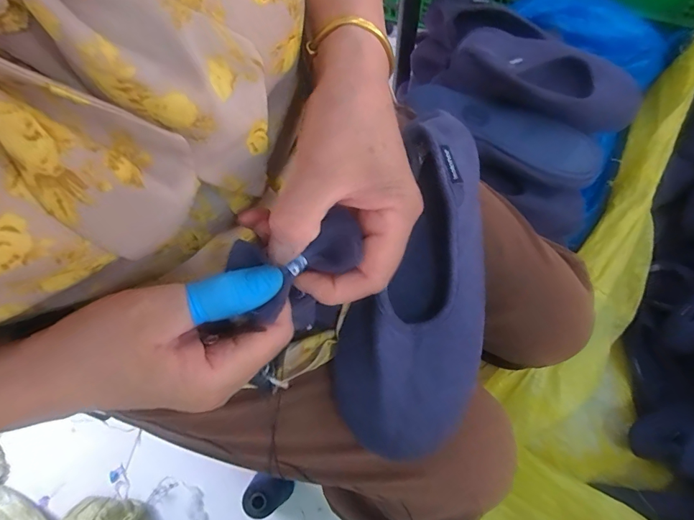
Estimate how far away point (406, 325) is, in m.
0.268
